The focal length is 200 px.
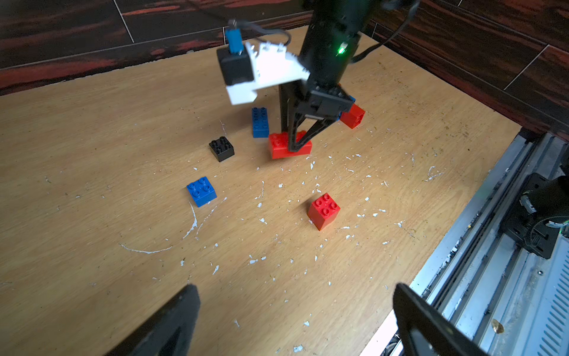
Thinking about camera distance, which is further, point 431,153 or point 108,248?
point 431,153

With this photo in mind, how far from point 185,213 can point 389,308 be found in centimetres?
31.4

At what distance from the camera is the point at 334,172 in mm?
376

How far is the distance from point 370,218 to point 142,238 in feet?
1.125

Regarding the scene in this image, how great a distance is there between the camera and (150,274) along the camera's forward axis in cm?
25.4

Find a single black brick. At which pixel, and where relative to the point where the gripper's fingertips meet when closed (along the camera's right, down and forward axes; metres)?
[221,148], offset (-0.121, -0.101, 0.257)

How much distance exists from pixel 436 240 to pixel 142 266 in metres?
0.438

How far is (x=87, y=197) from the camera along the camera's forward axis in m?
0.297

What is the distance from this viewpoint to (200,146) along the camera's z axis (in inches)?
14.69

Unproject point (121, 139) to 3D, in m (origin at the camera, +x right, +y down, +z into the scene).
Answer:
(-0.305, -0.068, 0.361)

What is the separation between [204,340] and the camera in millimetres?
225

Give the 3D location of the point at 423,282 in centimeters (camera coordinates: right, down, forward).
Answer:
(19.6, 14.2, 29.3)

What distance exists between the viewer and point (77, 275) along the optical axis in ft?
0.801

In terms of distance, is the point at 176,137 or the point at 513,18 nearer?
the point at 176,137

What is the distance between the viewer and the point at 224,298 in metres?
0.249

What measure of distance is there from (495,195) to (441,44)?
0.474 m

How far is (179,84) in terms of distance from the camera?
461 millimetres

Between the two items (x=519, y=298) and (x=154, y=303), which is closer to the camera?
(x=154, y=303)
